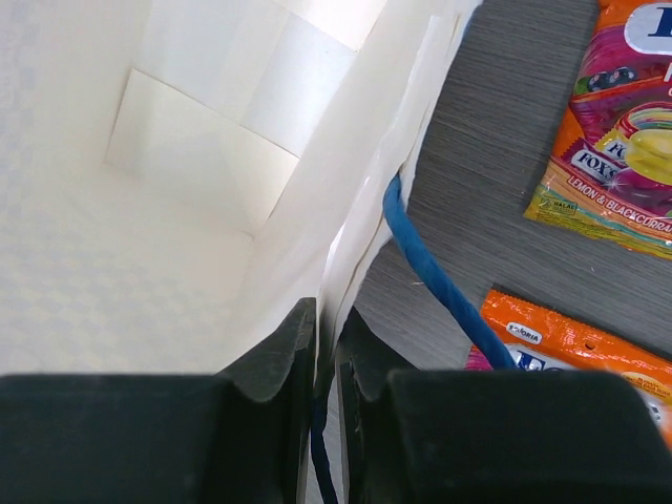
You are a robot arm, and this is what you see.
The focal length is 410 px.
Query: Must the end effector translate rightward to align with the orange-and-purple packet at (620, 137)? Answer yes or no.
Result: yes
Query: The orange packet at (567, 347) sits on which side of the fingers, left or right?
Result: right
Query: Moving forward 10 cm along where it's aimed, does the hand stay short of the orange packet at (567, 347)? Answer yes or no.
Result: no
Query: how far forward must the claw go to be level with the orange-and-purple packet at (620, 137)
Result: 0.132 m
